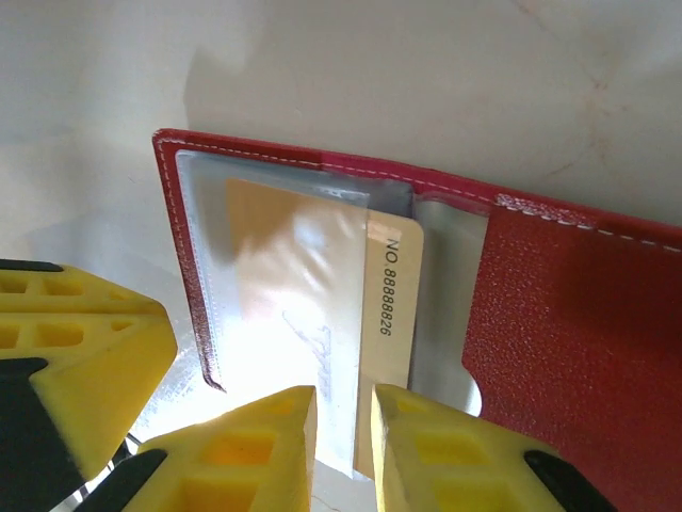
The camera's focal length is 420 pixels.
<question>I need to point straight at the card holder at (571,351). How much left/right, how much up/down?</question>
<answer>right 4.5cm / up 1.9cm</answer>
